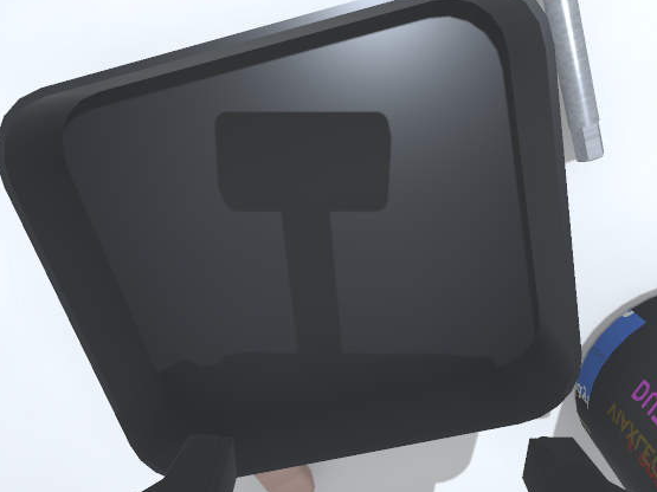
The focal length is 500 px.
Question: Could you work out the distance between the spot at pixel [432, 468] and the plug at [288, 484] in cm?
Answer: 5.6

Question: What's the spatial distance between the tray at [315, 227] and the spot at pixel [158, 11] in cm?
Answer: 7.5

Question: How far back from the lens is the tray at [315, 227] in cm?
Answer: 15.7

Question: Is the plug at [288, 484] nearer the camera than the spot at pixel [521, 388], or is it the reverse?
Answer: spot at pixel [521, 388]

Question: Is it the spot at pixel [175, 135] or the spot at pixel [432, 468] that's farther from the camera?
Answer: spot at pixel [432, 468]

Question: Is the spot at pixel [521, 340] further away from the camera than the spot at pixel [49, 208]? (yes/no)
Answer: Yes.

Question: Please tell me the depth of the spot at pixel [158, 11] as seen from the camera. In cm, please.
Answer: 14.1

